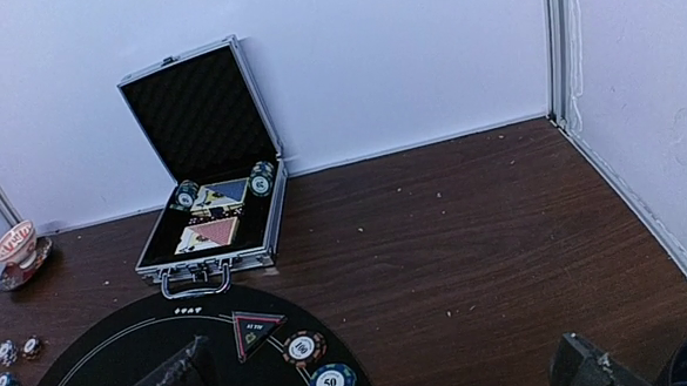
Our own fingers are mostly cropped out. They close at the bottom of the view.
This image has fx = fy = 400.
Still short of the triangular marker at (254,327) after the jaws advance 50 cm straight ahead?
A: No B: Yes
A

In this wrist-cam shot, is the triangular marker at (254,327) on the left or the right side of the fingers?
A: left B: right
A

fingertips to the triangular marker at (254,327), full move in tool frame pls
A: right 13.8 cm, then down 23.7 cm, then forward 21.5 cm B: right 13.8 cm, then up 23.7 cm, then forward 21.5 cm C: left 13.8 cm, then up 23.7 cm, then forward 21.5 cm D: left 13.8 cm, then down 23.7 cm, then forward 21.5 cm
D

